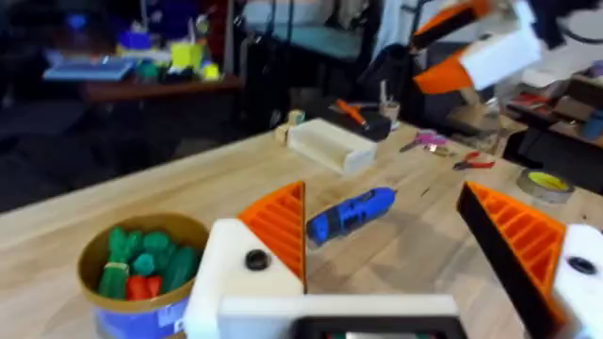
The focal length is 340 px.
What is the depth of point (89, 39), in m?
1.923
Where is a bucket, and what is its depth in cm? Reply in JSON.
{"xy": [147, 318], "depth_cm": 33.7}
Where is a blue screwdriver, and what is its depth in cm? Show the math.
Pixel: (346, 217)
Edges: (345, 200), (358, 227)
Size in pixels = sqrt((358 - 345)^2 + (227 - 200)^2) = 30 px
True size ≈ 5.2 cm
Depth = focal length * true size / size in pixels = 340 * 5.2 / 30 = 58.9 cm
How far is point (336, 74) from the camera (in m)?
2.215
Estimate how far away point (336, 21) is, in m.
2.783
